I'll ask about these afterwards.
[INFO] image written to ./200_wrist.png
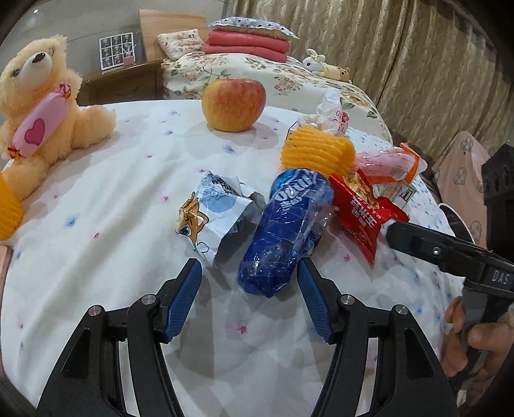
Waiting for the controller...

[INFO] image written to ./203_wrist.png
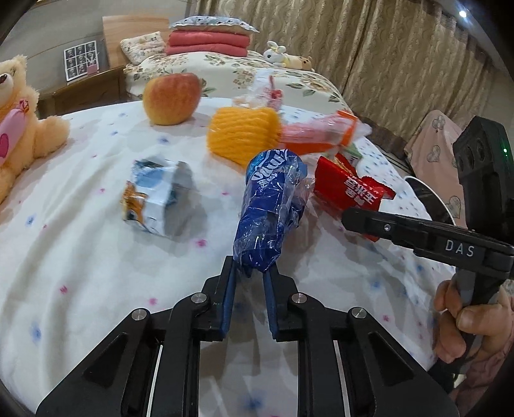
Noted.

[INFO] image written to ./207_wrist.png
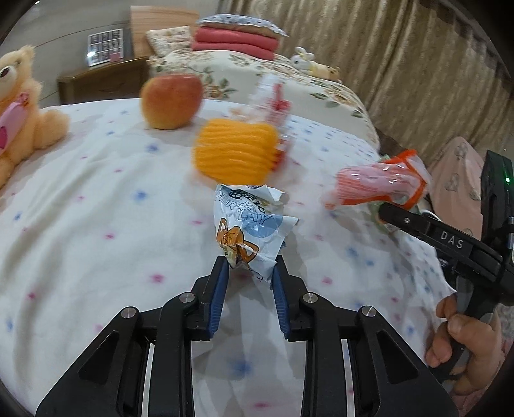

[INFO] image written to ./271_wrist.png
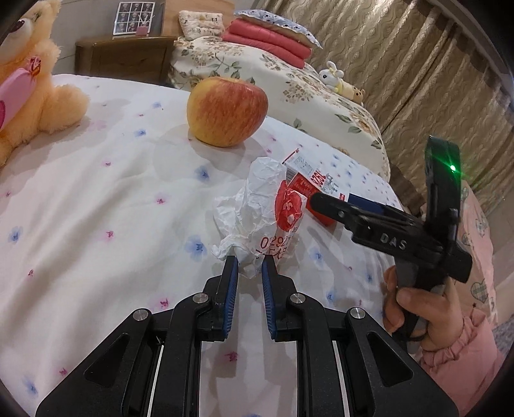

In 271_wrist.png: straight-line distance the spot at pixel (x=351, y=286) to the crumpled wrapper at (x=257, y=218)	133 mm
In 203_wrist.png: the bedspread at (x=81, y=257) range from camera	107 mm
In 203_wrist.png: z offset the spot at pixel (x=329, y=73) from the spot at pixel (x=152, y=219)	1356 mm
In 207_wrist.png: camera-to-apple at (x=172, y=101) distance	201 mm
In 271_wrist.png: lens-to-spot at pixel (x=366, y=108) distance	1485 mm
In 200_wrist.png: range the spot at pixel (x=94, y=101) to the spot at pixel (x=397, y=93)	2383 mm
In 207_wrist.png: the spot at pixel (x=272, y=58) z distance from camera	1031 mm
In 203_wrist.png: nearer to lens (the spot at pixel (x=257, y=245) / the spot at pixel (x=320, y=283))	the spot at pixel (x=257, y=245)
